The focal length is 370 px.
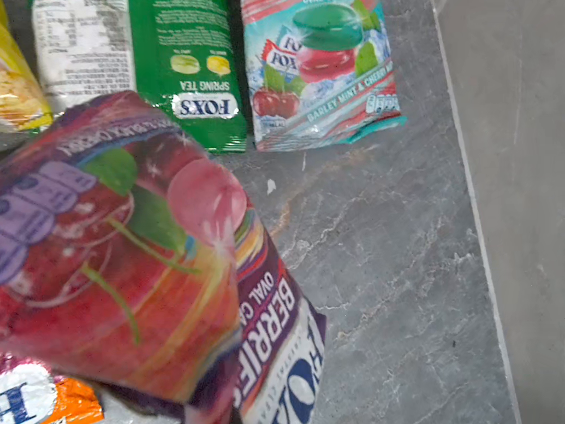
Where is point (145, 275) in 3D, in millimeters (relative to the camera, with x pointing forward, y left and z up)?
(74, 29, -13)

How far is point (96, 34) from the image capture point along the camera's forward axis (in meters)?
0.20

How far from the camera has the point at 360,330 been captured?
29.6cm

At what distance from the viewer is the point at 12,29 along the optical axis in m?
0.21

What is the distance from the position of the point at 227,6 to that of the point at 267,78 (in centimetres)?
5.6

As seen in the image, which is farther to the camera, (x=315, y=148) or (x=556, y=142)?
(x=556, y=142)

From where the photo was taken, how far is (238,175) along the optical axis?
0.27 metres

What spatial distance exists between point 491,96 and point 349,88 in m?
0.19

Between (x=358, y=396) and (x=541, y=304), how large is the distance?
0.674ft

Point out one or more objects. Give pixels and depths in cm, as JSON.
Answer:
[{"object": "dark green spring-tea packet", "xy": [127, 14], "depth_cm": 20.9}, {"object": "teal mint packet", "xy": [314, 37], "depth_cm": 26.4}, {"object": "grey stone floor", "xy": [372, 253], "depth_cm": 30.6}]

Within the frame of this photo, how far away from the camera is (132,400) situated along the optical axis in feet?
0.23

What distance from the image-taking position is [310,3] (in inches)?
10.35

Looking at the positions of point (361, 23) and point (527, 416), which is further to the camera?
point (527, 416)

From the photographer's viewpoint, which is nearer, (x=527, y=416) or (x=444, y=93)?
(x=444, y=93)

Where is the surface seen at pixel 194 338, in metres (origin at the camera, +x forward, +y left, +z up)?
(0.075, 0.019, -0.025)

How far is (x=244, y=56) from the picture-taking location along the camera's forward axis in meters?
0.26

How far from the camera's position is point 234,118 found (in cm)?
24.9

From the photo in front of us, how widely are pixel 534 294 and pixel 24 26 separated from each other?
0.47m
